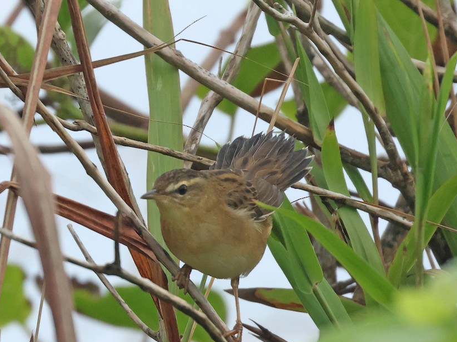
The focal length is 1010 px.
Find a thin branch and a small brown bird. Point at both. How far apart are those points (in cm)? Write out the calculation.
Thin branch: at (113, 290), depth ≈ 42.0 cm
Small brown bird: at (226, 208), depth ≈ 52.2 cm
Offset across the image ≈ 6.3 cm
Depth offset = 52.2 - 42.0 = 10.2 cm
Straight-line distance = √(offset across the image² + depth offset²) = √(6.3² + 10.2²) = 12.0 cm
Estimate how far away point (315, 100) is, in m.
0.440
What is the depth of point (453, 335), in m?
0.220
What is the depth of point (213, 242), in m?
0.495
